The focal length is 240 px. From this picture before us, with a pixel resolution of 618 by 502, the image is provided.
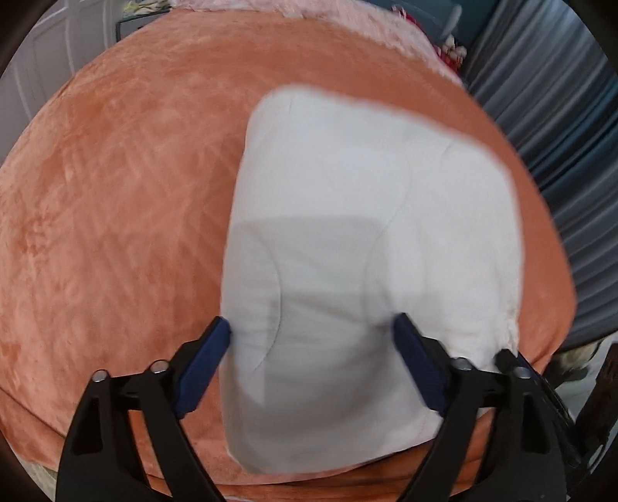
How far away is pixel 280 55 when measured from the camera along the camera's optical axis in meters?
0.426

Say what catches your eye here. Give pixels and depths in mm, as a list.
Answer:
- folded white garment [367,231]: 141 mm
- orange bed [115,212]: 182 mm

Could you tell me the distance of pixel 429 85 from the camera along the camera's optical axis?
661 mm

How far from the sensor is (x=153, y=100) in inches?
10.39

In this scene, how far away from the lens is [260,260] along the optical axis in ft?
0.418

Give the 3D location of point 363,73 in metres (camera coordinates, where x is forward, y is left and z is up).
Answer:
(0.494, -0.150, 0.478)

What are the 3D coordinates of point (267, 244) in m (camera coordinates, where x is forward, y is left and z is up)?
(0.130, 0.022, 0.004)

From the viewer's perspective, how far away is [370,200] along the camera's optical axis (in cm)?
14.9

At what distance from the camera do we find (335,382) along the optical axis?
0.113m

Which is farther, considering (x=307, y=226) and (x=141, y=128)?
(x=141, y=128)

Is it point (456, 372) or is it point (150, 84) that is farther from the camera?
point (150, 84)

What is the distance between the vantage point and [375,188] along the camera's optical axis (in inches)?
6.03

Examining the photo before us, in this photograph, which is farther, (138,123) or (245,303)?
(138,123)

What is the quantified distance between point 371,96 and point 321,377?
0.539m

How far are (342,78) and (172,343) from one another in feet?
1.896

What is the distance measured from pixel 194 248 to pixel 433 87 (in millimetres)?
1003

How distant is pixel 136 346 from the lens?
0.469 feet

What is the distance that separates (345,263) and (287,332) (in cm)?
4.9
